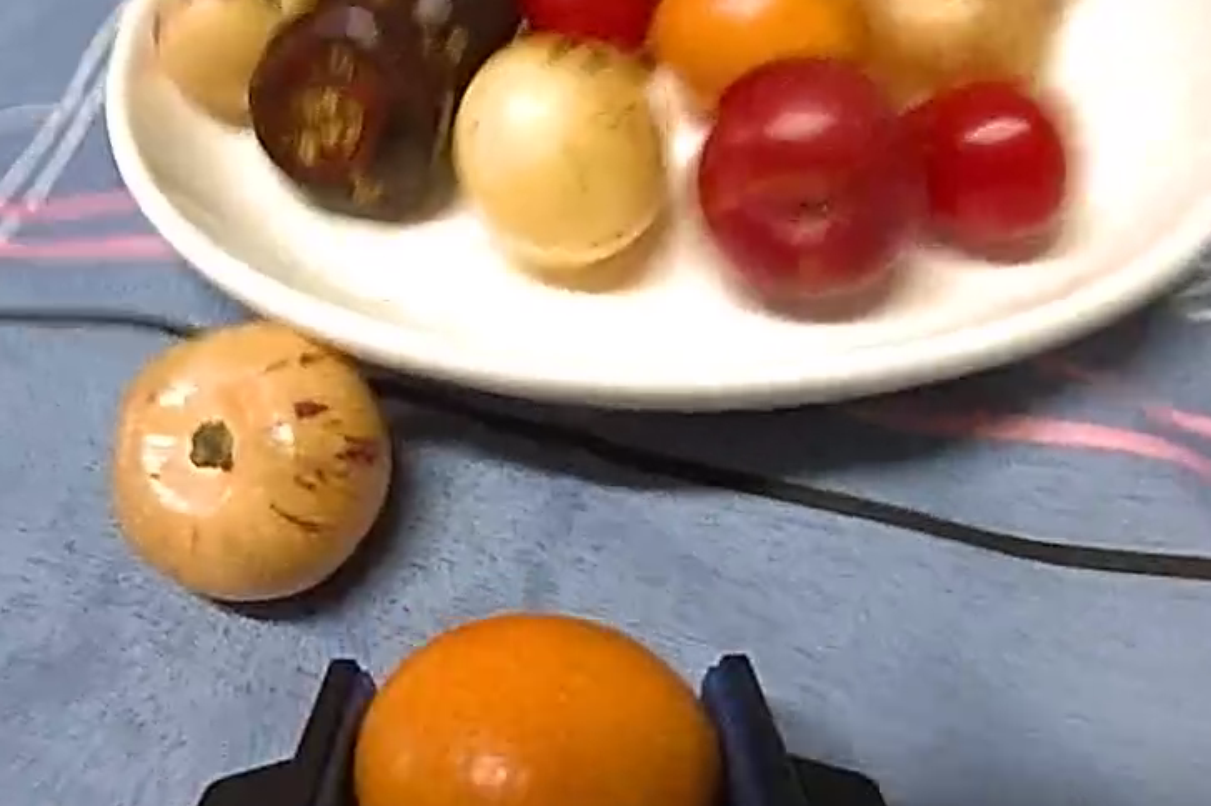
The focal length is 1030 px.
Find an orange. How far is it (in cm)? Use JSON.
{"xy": [537, 765], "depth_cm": 9.3}
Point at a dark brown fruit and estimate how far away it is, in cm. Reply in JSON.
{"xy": [352, 104], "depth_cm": 17.6}
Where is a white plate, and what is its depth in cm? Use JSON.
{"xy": [1165, 74], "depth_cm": 17.9}
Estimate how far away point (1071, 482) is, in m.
0.145
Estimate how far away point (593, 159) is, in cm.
15.8
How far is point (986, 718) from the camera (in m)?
0.129
